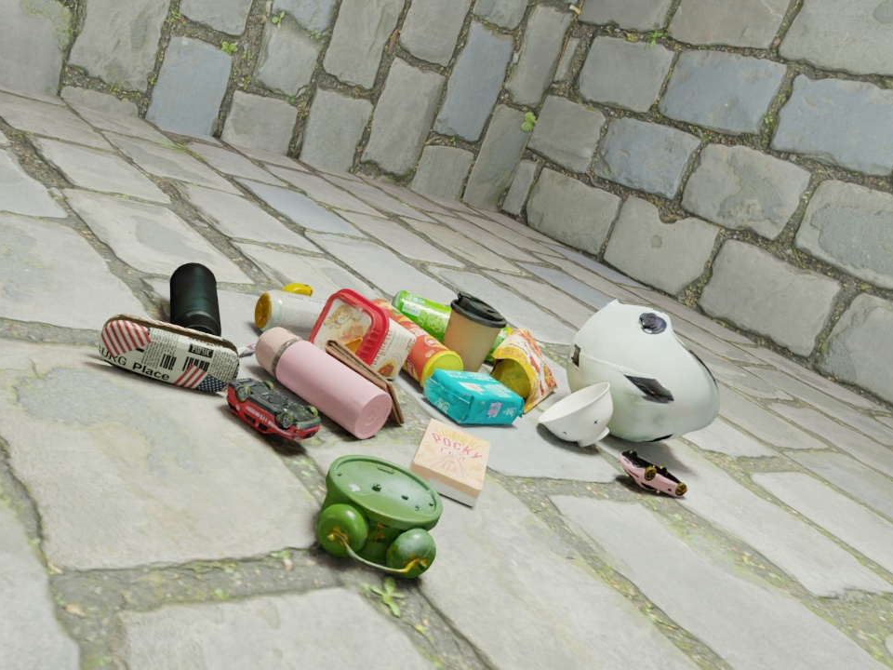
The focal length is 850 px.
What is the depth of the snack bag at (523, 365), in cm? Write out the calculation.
Edges: (500, 342), (545, 398)
Actual size ≈ 12.0 cm
Size in pixels = √((545 − 500)² + (398 − 342)²) = 72 px
Depth = focal length × actual size / size in pixels = 850 × 12.0 / 72 = 141.7 cm
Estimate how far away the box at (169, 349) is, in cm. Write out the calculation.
Edges: (100, 333), (238, 372)
Actual size ≈ 16.7 cm
Size in pixels = √((238 − 100)² + (372 − 333)²) = 143 px
Depth = focal length × actual size / size in pixels = 850 × 16.7 / 143 = 99.3 cm
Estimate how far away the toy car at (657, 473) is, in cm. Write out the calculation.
Edges: (619, 457), (685, 493)
Actual size ≈ 10.7 cm
Size in pixels = √((685 − 619)² + (493 − 457)²) = 75 px
Depth = focal length × actual size / size in pixels = 850 × 10.7 / 75 = 121.3 cm
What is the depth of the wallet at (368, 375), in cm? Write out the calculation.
Edges: (327, 340), (404, 422)
Actual size ≈ 14.5 cm
Size in pixels = √((404 − 327)² + (422 − 340)²) = 112 px
Depth = focal length × actual size / size in pixels = 850 × 14.5 / 112 = 110.0 cm
